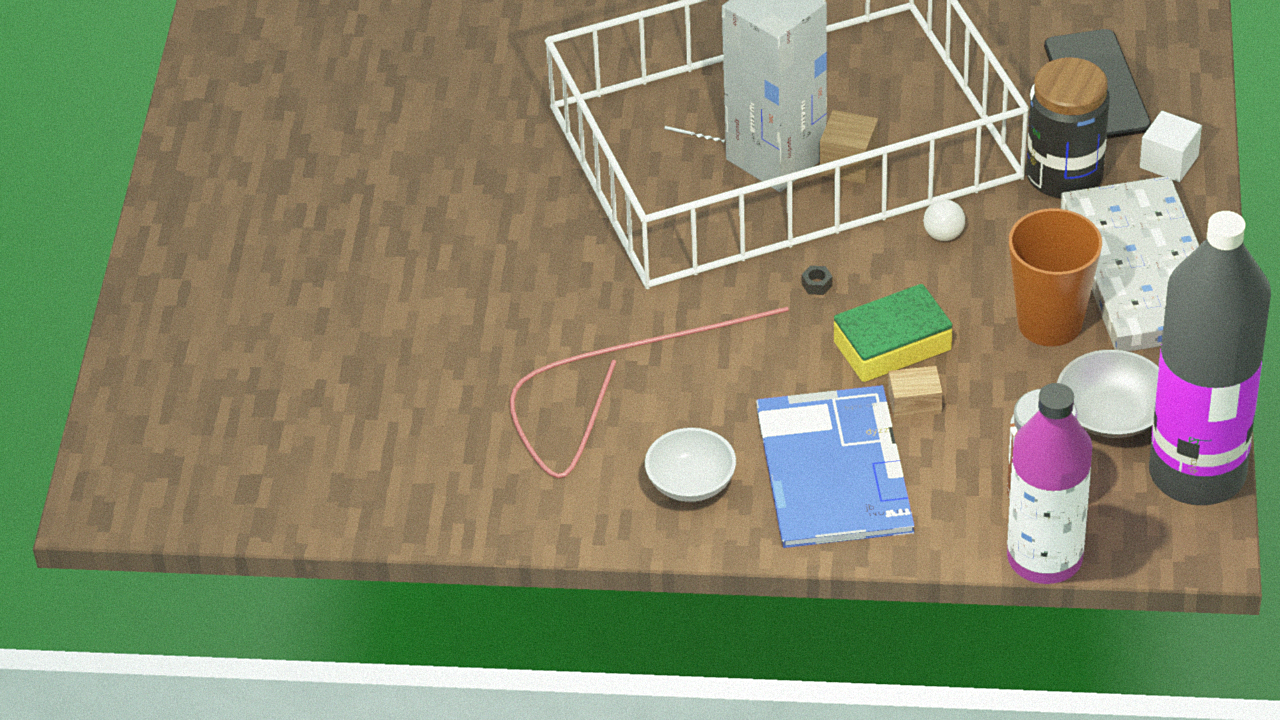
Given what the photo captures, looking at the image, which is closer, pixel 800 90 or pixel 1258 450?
pixel 800 90

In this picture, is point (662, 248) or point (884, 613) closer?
point (662, 248)

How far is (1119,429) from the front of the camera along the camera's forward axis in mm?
3160

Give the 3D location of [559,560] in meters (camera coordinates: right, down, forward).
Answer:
(-0.072, 0.179, 3.085)

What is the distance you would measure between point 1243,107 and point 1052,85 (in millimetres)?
1167

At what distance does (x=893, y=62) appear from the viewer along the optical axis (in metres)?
3.52

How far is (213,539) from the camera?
10.228ft

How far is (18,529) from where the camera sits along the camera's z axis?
4.00m

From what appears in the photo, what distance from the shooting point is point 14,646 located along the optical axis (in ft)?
12.72

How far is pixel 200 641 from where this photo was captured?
387.3 centimetres

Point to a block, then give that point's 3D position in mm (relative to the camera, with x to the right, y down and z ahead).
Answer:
(915, 392), at (252, 30, 3168)

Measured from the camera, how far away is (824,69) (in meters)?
3.34

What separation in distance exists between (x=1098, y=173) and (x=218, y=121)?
88.5 centimetres

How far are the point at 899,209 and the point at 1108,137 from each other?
0.766 ft

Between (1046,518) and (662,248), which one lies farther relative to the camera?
(662,248)

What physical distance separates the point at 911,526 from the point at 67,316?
4.914ft

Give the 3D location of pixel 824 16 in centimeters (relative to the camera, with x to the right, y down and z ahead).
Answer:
(17.6, -32.7, 329.1)

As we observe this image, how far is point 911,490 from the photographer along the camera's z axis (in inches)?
123.02
